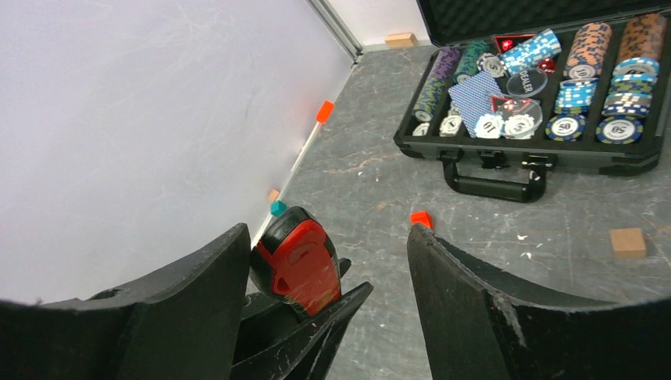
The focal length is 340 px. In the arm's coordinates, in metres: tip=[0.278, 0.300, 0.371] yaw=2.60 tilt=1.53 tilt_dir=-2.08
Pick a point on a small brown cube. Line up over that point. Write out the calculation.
Small brown cube: pixel (627, 241)
Going straight down, the gripper lands at: (330, 229)
Gap right in the image ≈ 0.139 m
Gap up in the image ≈ 0.092 m (measured parallel to the ground, though from here the point appears below the landing spot)
Image right, in the arm's axes = (cos(yaw), sin(yaw)) = (cos(2.60), sin(2.60)) = (-0.857, 0.516)
Image up, in the arm's axes = (-sin(yaw), cos(yaw)) = (-0.516, -0.857)
Move = gap right × image right + gap up × image up = 0.139 × (-0.857, 0.516) + 0.092 × (-0.516, -0.857) = (-0.167, -0.007) m
Goal = tip + move = (0.278, 0.300) + (-0.167, -0.007) = (0.111, 0.293) m
Distance to move = √((-0.167)² + (-0.007)²) = 0.167 m
Lined up before the move (within 0.02 m)? 0.167 ≥ 0.02, so no
